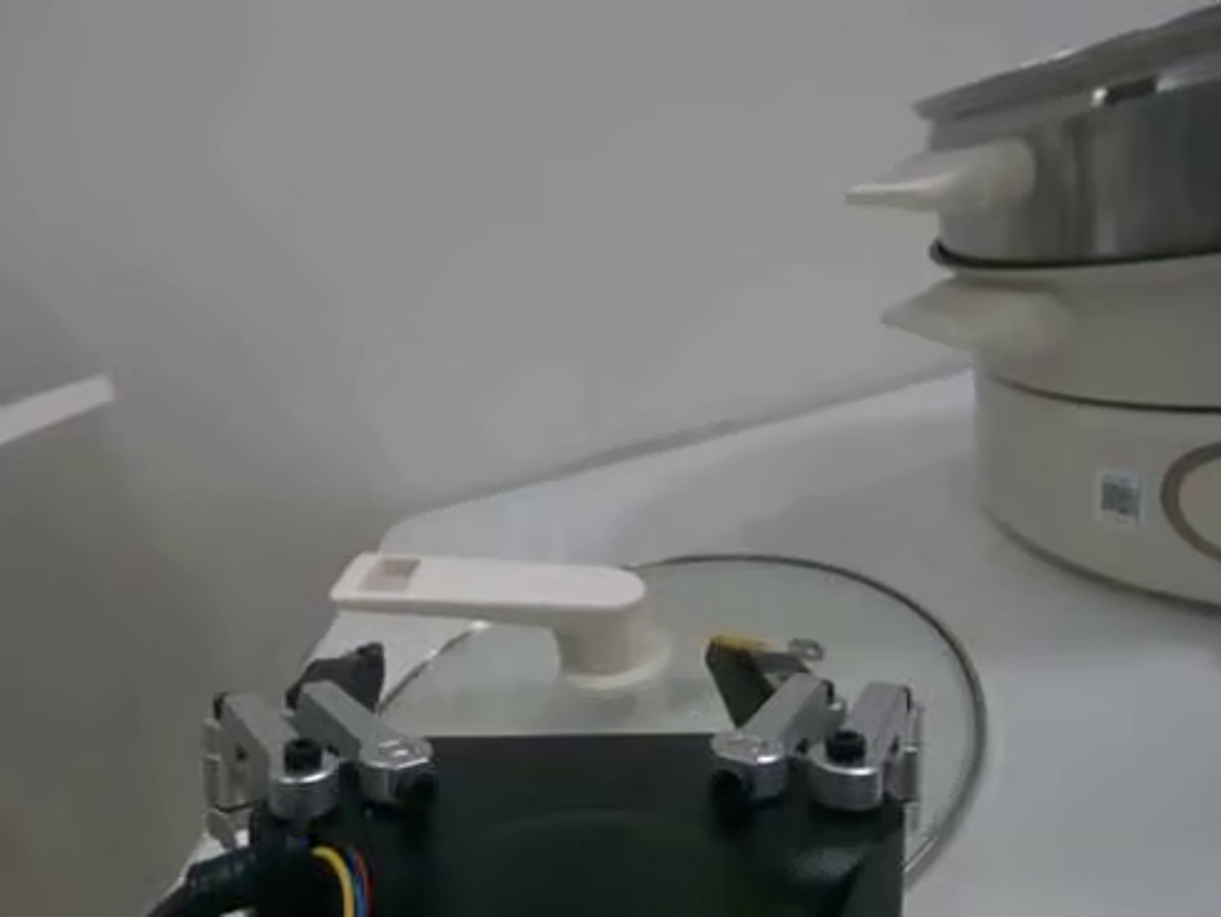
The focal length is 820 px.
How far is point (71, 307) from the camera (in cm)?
76.4
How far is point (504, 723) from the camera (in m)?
0.401
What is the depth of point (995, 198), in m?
0.315
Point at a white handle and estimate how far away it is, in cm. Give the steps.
Pixel: (973, 180)
Endpoints: (848, 198), (1032, 170)
Span in the image = √((1032 − 848)² + (198 − 170)²) = 186 px
True span ≈ 7.4 cm
Distance from the camera = focal length × true span ÷ span in the image = 820 × 7.4 ÷ 186 = 32.6 cm
